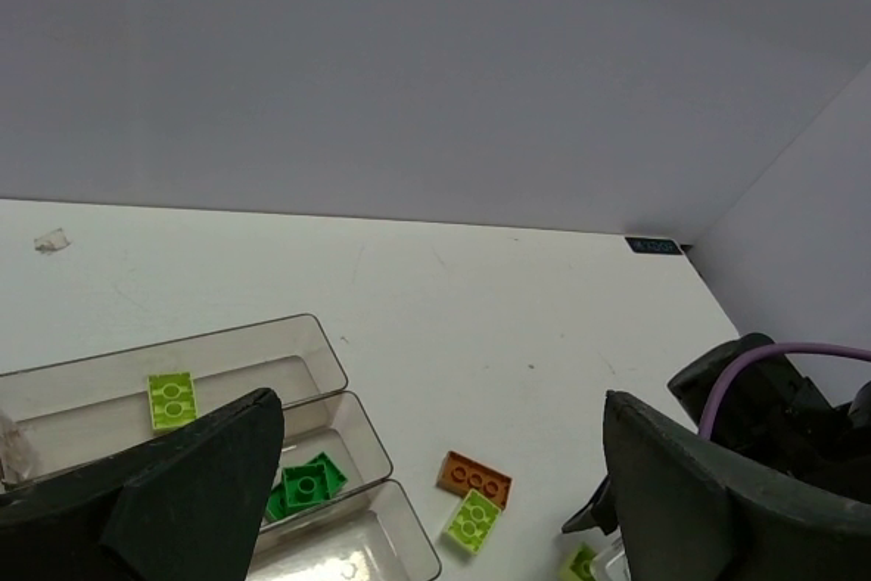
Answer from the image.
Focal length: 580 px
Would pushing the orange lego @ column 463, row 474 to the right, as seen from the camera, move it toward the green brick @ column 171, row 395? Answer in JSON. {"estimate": "no"}
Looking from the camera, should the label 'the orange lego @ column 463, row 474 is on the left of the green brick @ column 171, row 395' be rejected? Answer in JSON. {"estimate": "yes"}
